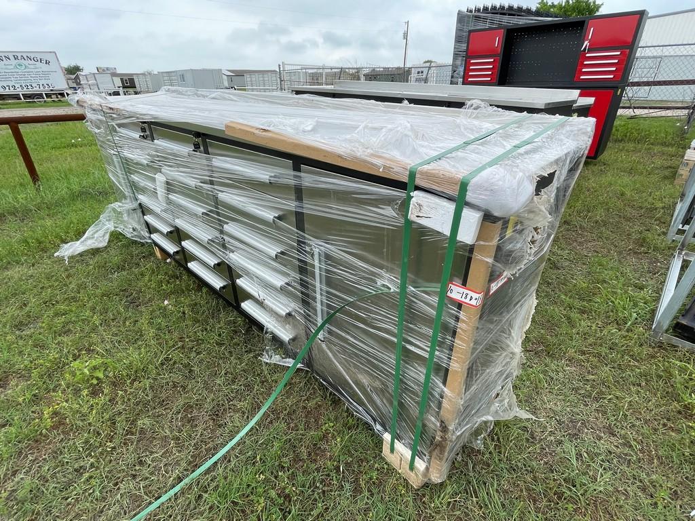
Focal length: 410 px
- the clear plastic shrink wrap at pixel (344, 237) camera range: 1.46 m
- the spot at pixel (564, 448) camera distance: 1.74 m
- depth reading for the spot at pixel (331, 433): 1.80 m
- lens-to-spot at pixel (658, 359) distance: 2.11 m
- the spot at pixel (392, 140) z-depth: 1.26 m
